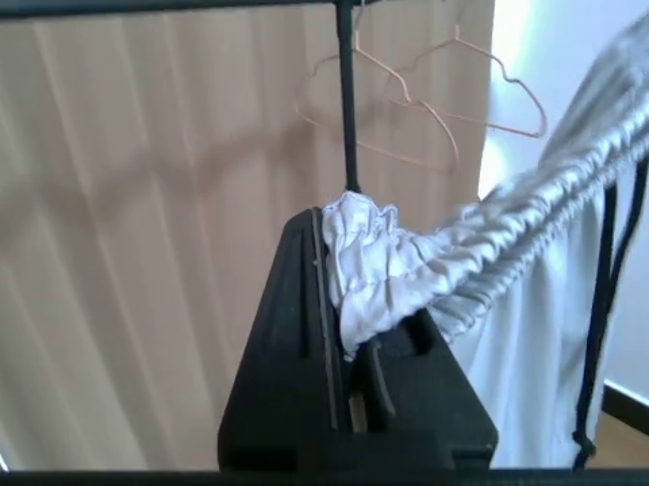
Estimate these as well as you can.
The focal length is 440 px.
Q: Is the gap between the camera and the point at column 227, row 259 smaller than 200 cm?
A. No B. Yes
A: B
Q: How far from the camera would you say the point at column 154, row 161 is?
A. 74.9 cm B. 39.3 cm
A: A
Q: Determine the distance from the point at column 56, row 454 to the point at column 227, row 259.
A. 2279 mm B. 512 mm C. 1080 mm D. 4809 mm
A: B
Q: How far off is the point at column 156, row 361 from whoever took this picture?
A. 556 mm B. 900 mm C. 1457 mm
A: B
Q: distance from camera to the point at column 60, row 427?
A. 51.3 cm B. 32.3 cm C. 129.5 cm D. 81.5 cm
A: D
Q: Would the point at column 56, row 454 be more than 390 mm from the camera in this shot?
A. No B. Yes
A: B
